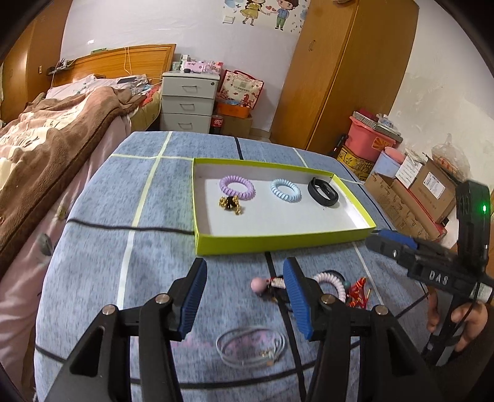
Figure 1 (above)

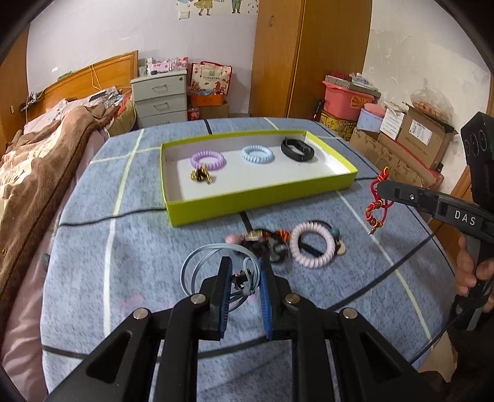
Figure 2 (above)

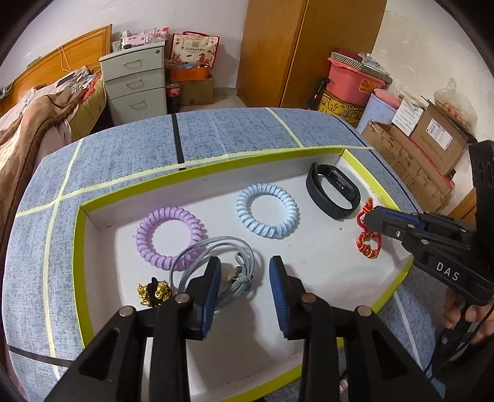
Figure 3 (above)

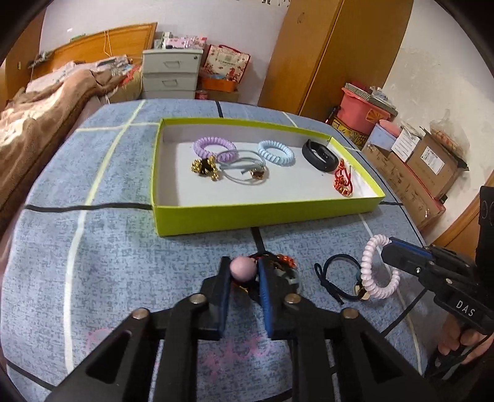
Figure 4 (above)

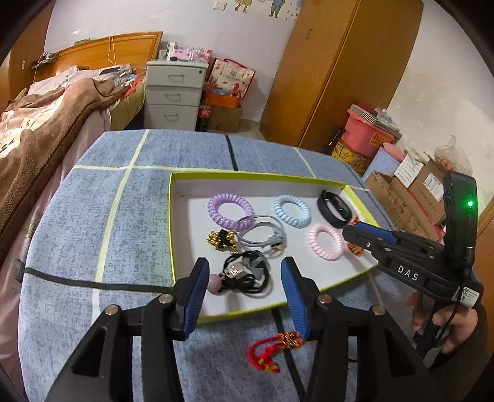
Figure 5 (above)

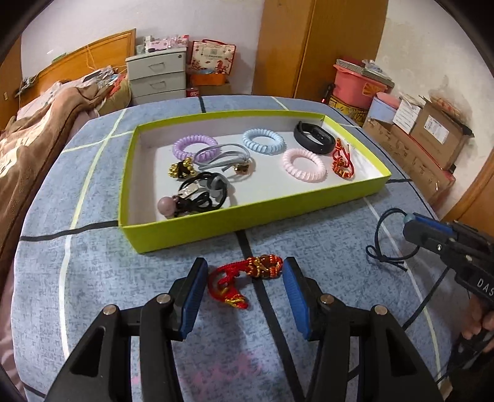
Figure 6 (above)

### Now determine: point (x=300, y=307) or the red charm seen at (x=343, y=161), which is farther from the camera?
the red charm seen at (x=343, y=161)

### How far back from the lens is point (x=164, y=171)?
roughly 17.9cm

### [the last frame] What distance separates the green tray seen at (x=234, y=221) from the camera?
roughly 13.0cm

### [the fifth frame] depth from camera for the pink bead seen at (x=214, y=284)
roughly 14.4cm

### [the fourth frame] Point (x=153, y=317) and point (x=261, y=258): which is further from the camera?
point (x=261, y=258)

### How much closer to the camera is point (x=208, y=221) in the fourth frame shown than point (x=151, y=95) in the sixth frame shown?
85.1cm

